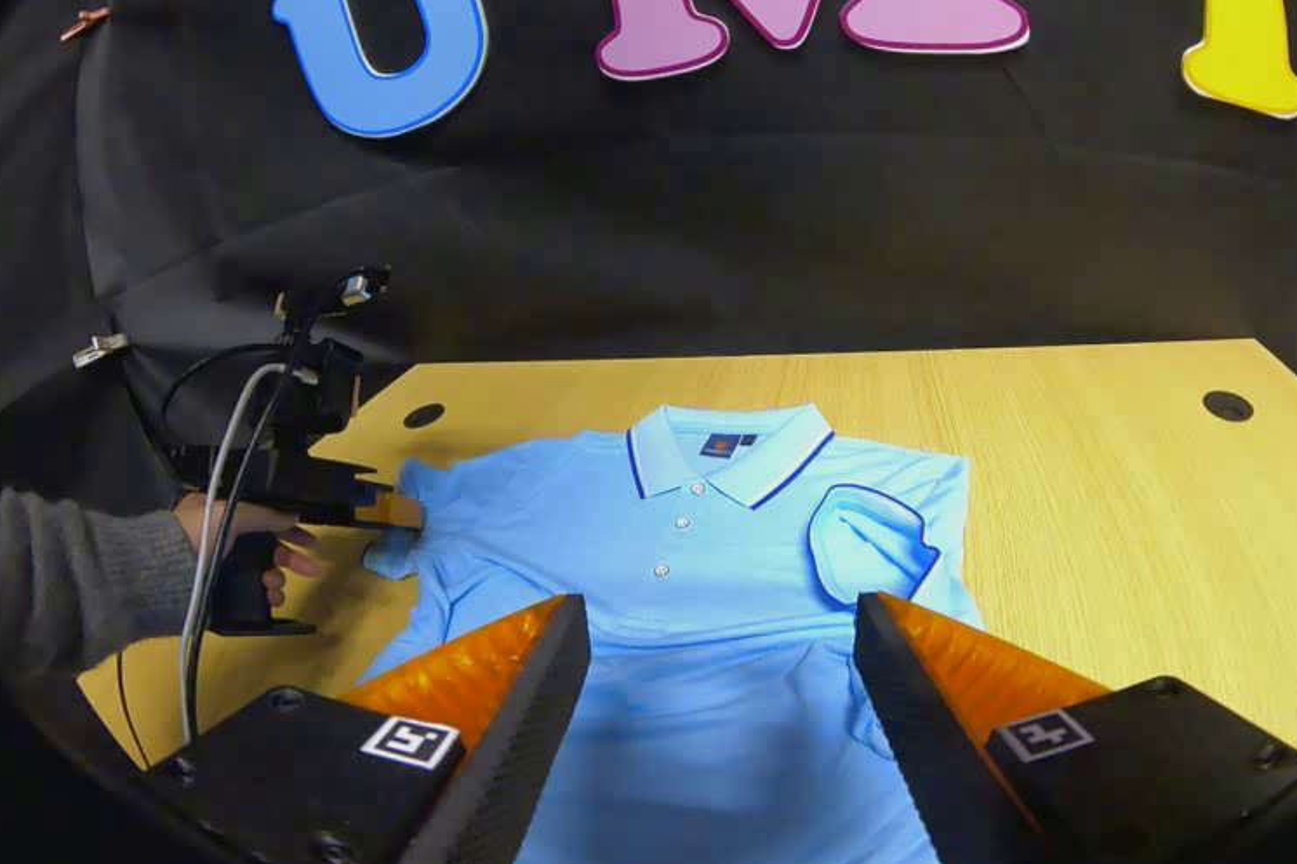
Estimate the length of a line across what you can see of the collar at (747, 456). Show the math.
True size ≈ 15.1 cm
Endpoints: (630, 458), (814, 456)
Apparent size = √((814 − 630)² + (458 − 456)²) = 184 px
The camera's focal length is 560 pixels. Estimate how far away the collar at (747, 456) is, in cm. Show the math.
Depth = focal length × true size / apparent size = 560 × 15.1 / 184 = 46.0 cm
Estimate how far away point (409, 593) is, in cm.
32.1
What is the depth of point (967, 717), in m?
0.076
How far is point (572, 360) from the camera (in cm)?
63.7
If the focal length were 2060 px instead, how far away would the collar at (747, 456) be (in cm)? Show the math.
Depth = focal length × true size / apparent size = 2060 × 15.1 / 184 = 169.1 cm
